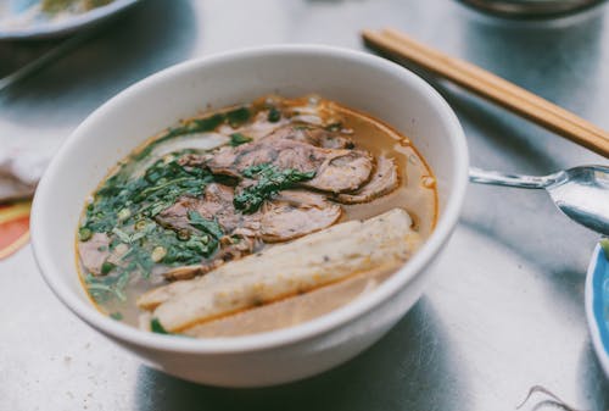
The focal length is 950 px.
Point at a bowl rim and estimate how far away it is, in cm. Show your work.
Pixel: (283, 333)
Endpoints: (42, 275), (465, 157)
Span in the image = √((465 - 42)² + (275 - 157)²) = 439 px
Real span ≈ 16.0 cm
Depth = focal length × real span / span in the image = 950 × 16.0 / 439 = 34.6 cm
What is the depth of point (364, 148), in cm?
44.7
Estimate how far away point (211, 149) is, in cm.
45.9
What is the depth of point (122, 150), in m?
0.448
